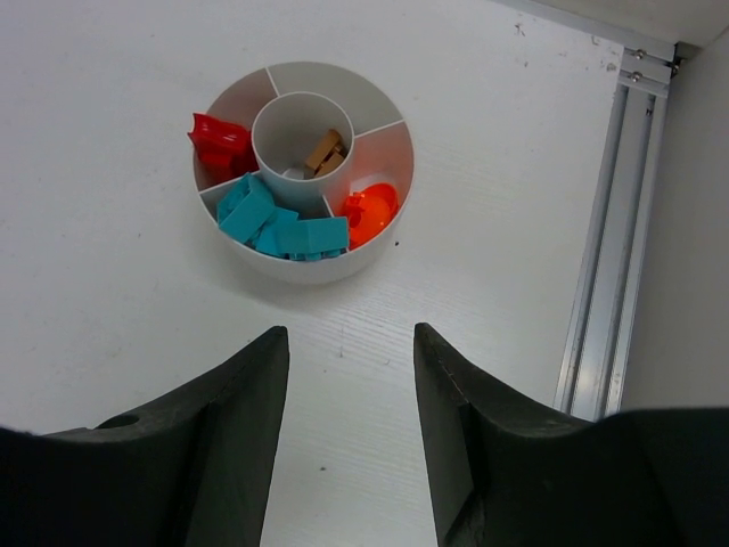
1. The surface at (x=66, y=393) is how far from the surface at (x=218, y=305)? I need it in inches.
5.1 in.
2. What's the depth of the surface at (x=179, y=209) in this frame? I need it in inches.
14.9 in.
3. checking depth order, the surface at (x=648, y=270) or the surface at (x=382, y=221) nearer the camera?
The surface at (x=382, y=221).
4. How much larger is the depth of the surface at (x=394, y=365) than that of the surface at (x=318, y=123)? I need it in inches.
2.3 in.
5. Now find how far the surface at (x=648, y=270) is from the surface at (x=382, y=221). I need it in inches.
10.8 in.
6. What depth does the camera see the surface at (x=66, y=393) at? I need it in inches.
13.3 in.
